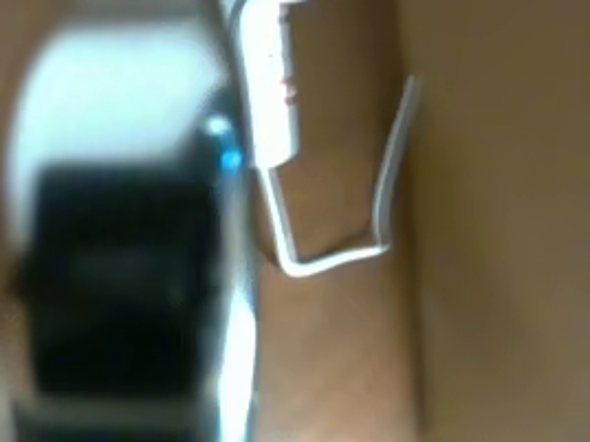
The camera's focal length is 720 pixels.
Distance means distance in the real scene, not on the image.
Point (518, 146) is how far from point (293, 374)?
The distance of point (293, 374) from point (518, 146) is about 37.2 centimeters.
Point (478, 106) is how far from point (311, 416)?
The distance of point (311, 416) from point (478, 106) is about 38.6 centimeters.
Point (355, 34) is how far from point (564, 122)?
The distance of point (564, 122) from point (355, 34) is about 23.0 centimeters.
